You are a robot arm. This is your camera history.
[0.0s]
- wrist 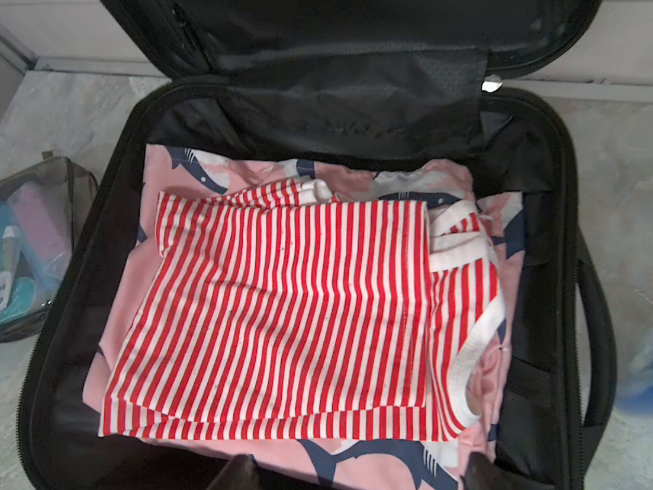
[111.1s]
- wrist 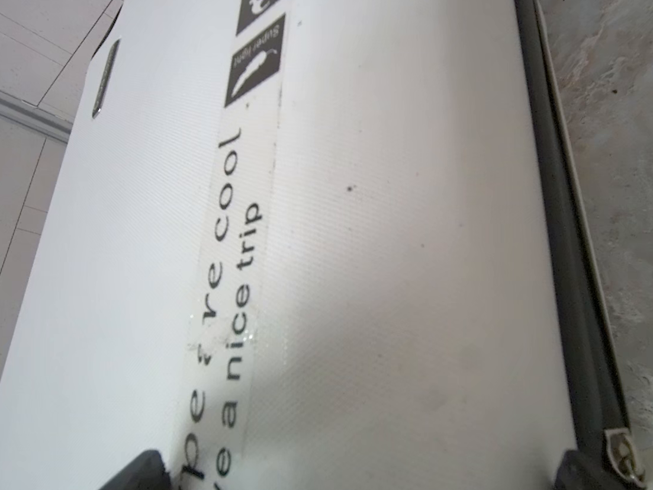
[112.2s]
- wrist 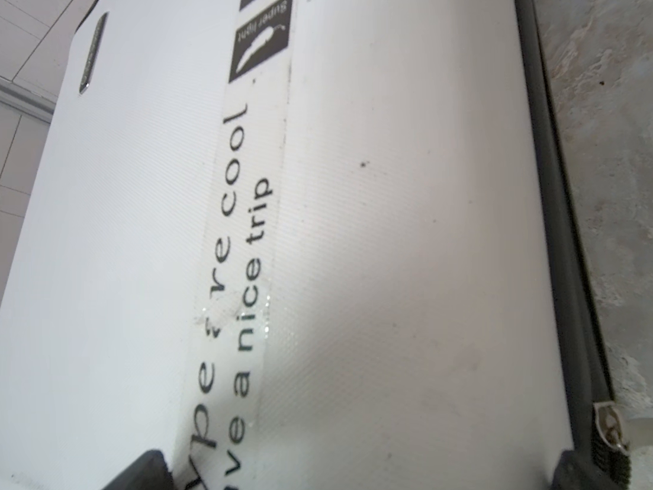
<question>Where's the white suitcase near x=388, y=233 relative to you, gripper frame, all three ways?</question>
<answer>9 mm to the right / 51 mm up / 17 mm forward</answer>
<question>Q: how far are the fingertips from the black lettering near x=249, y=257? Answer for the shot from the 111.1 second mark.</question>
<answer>around 54 mm</answer>
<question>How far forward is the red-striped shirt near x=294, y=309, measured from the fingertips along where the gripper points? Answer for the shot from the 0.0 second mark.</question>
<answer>around 210 mm</answer>
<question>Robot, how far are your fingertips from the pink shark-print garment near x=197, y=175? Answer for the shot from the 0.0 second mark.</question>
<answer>around 330 mm</answer>
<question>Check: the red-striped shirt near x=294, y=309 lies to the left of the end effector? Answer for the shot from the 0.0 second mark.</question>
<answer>yes</answer>
